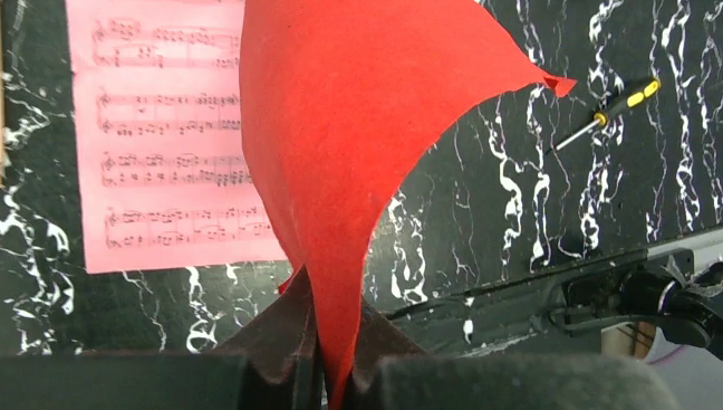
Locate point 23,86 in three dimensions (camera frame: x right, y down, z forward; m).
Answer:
(-0.269, -0.094, 0.366)

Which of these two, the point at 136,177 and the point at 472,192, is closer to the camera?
the point at 136,177

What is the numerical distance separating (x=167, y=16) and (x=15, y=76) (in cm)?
13.0

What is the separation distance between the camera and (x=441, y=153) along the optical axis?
50.4 centimetres

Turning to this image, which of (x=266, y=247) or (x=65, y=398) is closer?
(x=65, y=398)

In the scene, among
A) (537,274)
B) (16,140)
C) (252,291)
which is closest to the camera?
(16,140)

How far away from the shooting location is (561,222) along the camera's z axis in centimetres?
56.8

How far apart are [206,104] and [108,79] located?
0.266 feet

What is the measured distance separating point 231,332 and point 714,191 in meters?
0.631

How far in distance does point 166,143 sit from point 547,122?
40.0 centimetres

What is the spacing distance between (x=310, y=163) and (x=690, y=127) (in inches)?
26.87

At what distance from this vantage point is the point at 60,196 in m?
0.383

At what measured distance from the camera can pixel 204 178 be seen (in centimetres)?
42.3

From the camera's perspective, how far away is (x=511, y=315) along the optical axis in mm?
558

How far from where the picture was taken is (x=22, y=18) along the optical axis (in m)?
0.362

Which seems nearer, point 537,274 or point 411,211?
point 411,211

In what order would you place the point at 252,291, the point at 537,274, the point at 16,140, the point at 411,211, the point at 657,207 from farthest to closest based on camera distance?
1. the point at 657,207
2. the point at 537,274
3. the point at 411,211
4. the point at 252,291
5. the point at 16,140

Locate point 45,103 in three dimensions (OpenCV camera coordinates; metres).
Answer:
(-0.256, -0.082, 0.373)

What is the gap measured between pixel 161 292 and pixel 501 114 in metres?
0.386

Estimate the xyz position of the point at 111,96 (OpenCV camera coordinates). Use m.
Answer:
(-0.209, -0.090, 0.390)

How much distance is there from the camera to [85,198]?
15.36 inches

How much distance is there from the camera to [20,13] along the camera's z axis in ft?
1.184

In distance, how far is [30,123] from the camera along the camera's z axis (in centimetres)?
37.1
